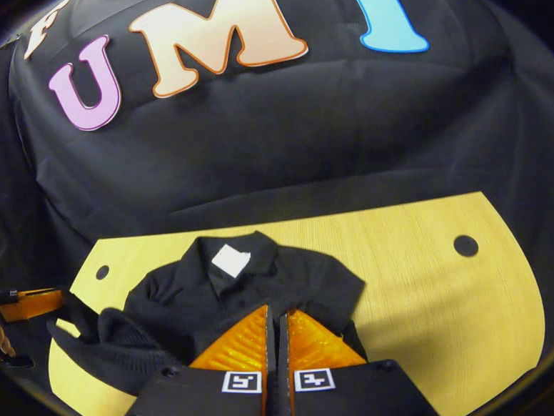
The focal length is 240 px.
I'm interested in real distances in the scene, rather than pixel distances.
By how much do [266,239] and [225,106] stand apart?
1.122 feet

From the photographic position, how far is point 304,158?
1.836 feet

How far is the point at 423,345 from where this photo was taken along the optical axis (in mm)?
210

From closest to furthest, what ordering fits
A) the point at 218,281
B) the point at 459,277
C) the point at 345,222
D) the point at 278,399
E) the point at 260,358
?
the point at 278,399, the point at 260,358, the point at 459,277, the point at 218,281, the point at 345,222

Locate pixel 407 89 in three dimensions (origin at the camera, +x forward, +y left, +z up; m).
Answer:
(0.413, -0.295, 0.311)

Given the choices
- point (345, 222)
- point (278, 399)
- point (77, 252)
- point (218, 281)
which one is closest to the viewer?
point (278, 399)

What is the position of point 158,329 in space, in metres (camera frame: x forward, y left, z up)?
(0.303, 0.196, -0.225)

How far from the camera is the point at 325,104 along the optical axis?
464mm

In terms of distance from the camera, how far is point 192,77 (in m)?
0.424

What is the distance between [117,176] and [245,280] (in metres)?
0.556

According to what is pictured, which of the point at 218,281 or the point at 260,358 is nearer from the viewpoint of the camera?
the point at 260,358

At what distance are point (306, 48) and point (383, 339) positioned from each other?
0.585 m

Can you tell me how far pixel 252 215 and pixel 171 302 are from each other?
0.383 m

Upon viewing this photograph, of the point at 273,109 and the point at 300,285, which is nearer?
the point at 300,285

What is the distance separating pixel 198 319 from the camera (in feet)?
1.045

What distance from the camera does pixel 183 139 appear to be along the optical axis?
1.746ft

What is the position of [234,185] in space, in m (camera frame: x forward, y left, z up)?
(0.621, 0.112, 0.070)

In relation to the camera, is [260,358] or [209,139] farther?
[209,139]

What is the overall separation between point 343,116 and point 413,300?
43.5 cm

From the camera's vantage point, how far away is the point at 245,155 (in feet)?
1.842

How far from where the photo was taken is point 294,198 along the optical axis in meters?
0.642

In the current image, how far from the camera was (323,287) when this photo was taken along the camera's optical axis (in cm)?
32.3

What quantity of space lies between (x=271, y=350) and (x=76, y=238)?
1.095 meters
